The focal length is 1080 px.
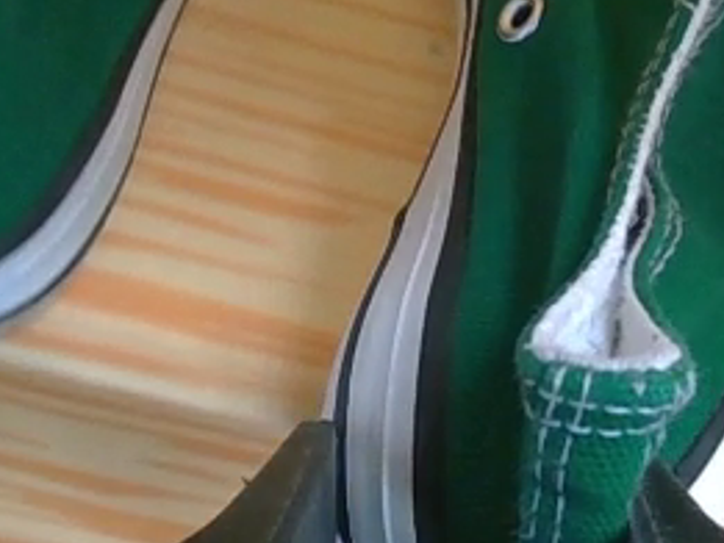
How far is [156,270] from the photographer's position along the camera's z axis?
0.202 m

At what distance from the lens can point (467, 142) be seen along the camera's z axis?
15.5cm

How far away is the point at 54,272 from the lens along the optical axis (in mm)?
184

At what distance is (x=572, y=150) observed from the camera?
143 millimetres

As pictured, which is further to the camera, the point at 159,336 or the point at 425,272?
the point at 159,336

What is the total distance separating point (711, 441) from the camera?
0.151 metres

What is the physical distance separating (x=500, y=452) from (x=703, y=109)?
6.5 cm

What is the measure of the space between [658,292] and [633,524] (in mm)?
46

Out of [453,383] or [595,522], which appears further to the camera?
[453,383]

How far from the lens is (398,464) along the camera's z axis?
0.438 ft

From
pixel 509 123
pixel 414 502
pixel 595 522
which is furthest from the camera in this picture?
pixel 509 123

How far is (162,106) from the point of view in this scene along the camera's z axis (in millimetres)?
221

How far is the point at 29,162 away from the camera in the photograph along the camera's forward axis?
168 millimetres

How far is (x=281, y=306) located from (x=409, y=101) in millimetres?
58

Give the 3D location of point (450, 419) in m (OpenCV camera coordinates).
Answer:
(0.011, 0.018, 0.133)

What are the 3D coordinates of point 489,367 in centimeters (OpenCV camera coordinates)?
(1.6, 1.2, 13.3)

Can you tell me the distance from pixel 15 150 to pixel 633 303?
93 mm

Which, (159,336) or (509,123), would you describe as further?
(159,336)

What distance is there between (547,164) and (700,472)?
0.050m

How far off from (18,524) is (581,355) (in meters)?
0.237

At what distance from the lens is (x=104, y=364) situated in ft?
0.630

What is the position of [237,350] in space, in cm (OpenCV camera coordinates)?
(-2.2, 1.4, 19.6)

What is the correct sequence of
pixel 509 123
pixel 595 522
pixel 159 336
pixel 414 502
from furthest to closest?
pixel 159 336
pixel 509 123
pixel 414 502
pixel 595 522
